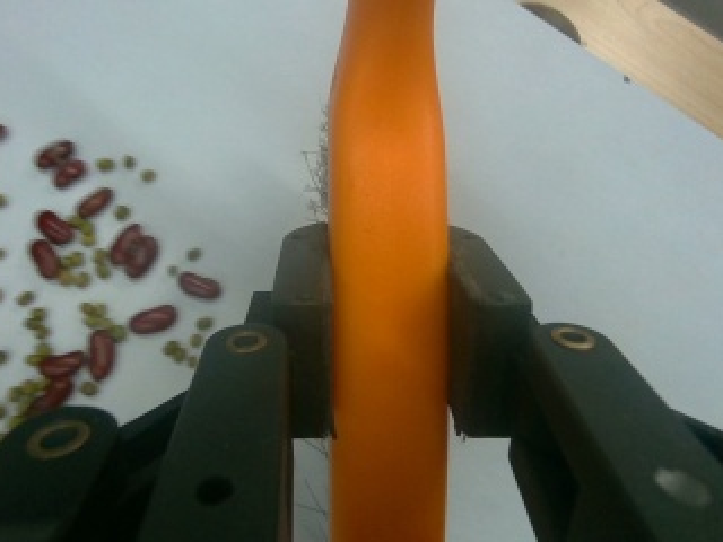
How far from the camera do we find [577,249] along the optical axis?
0.737 ft

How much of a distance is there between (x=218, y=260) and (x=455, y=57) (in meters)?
0.157

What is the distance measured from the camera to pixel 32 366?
161 millimetres

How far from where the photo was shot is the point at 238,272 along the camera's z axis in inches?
7.38

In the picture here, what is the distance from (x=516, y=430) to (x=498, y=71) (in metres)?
0.218

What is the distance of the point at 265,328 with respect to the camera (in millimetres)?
72

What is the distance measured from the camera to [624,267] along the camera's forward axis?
0.227 meters

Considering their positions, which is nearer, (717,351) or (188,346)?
(188,346)

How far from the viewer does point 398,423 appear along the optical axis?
81 millimetres

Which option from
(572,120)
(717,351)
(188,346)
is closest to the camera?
(188,346)

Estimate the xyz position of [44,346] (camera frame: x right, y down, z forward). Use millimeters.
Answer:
(-109, 26, 163)

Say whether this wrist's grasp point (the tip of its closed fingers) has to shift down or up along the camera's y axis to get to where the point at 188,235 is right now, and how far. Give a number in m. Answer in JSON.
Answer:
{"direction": "up", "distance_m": 0.020}

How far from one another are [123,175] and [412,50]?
151 millimetres

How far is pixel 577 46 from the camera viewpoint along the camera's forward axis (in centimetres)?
26.9

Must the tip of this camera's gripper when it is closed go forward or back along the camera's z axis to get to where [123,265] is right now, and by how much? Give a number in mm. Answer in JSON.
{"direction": "forward", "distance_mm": 65}

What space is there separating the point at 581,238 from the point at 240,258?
0.152m

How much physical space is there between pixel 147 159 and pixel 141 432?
0.157 meters

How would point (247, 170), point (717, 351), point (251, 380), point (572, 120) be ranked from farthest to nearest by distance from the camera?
point (572, 120) > point (717, 351) > point (247, 170) > point (251, 380)

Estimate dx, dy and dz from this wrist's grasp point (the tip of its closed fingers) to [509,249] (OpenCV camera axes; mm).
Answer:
(60, -16, 104)

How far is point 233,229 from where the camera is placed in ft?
0.632

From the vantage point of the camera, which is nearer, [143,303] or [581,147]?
[143,303]

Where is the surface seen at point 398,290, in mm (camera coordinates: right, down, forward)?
(6, 3, 78)

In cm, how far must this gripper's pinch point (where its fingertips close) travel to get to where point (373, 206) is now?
3.9

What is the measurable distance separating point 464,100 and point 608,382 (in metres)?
0.202

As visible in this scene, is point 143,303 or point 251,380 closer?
point 251,380

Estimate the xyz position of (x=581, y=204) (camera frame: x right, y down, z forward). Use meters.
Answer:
(0.103, -0.031, 0.234)

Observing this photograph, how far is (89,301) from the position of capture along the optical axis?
0.172 metres
